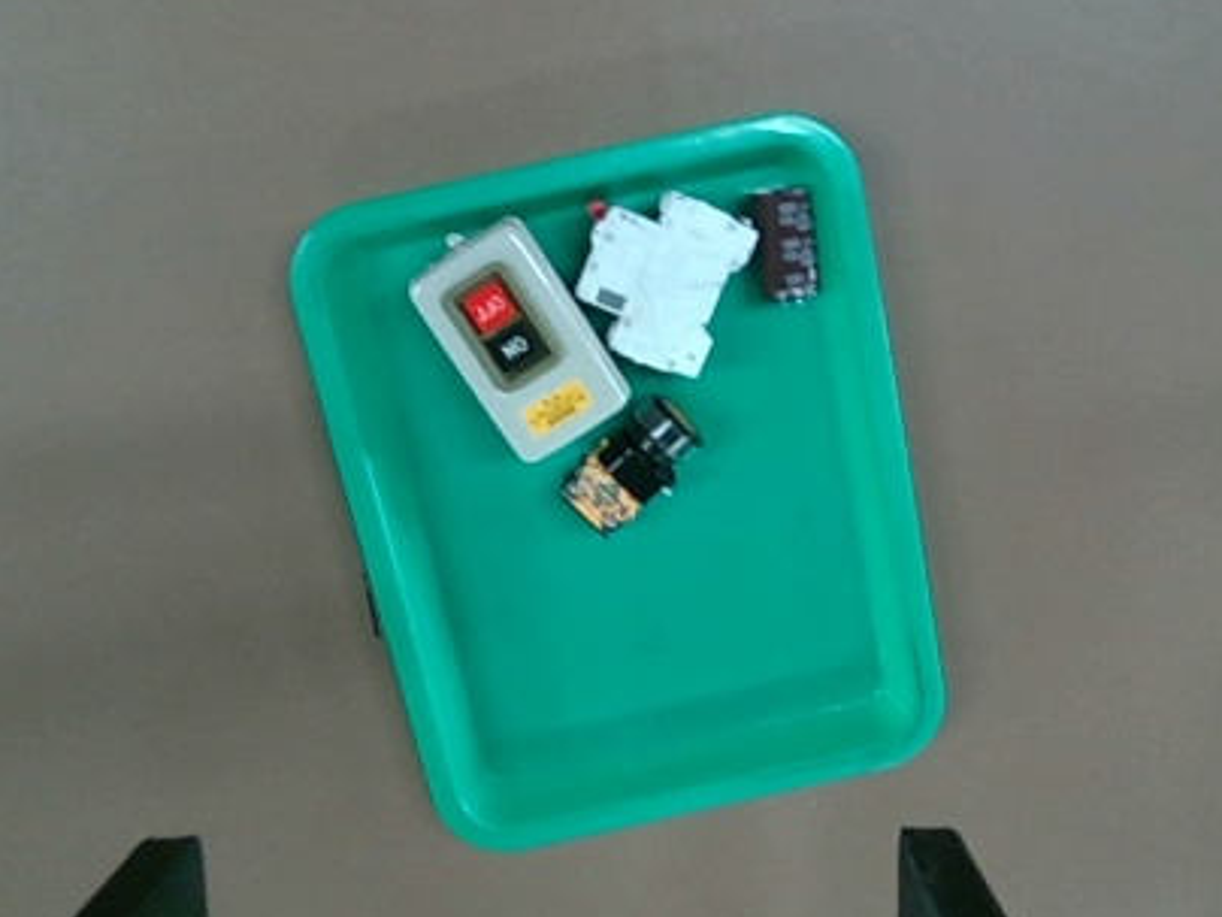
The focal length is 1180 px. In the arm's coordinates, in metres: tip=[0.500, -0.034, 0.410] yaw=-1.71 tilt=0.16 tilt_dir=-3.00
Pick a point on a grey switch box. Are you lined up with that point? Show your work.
Grey switch box: at (515, 337)
Where the gripper would land: (571, 356)
Error right in the picture ≈ -0.025 m
Error up in the picture ≈ 0.010 m
Picture right, in the arm's axes = (cos(yaw), sin(yaw)) = (cos(-1.71), sin(-1.71)) = (-0.139, -0.990)
Picture up, in the arm's axes = (-sin(yaw), cos(yaw)) = (0.990, -0.139)
Move = error right · picture right + error up · picture up = -0.025 · (-0.139, -0.990) + 0.010 · (0.990, -0.139) = (0.013, 0.023) m
Target = tip + move = (0.500, -0.034) + (0.013, 0.023) = (0.513, -0.011) m
Distance to move = √(0.013² + 0.023²) = 0.026 m
Lined up (within 0.02 m)? 0.026 ≥ 0.02, so no
